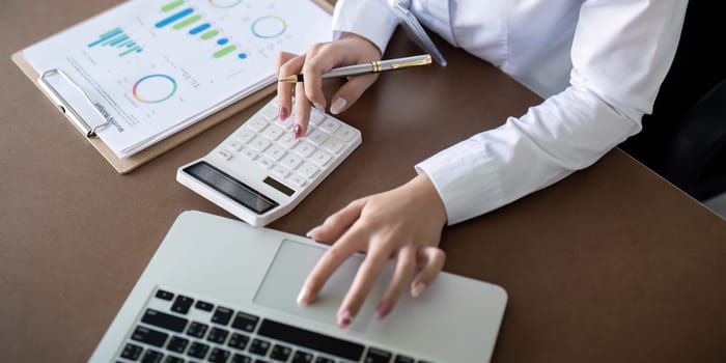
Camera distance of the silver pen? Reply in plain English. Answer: Close to 1.008 m.
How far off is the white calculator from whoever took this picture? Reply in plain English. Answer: The camera is 0.950 m from the white calculator.
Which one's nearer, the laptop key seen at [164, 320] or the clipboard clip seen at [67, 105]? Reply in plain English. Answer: The laptop key is nearer.
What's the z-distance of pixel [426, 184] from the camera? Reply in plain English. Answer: About 0.933 m.
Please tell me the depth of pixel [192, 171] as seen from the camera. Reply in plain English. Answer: Its depth is about 0.942 m.
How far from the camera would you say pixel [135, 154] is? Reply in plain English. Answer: Approximately 0.973 m.
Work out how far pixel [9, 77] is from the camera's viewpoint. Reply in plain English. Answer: Somewhere near 1.045 m.
